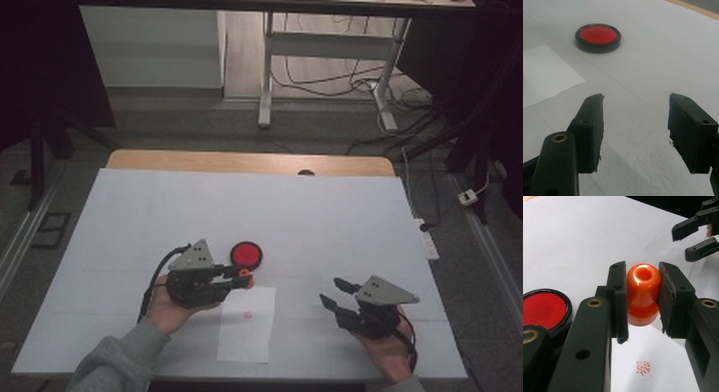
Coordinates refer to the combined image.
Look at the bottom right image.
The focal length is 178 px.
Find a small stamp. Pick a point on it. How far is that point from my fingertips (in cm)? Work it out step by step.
Where the fingertips would meet: at (637, 286), depth ≈ 10.8 cm
Small stamp: at (643, 294), depth ≈ 10.0 cm
Forward = object depth - fingertip depth = 10.0 - 10.8 = -0.8 cm
Right of the fingertips ≈ 0.3 cm
Down from the fingertips ≈ 0.5 cm
Total distance = √(forward² + right² + down²) = √((-0.8)² + 0.3² + 0.5²) = 1.0 cm
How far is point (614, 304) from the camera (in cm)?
8.1
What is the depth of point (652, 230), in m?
0.383
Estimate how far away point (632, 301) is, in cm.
10.4
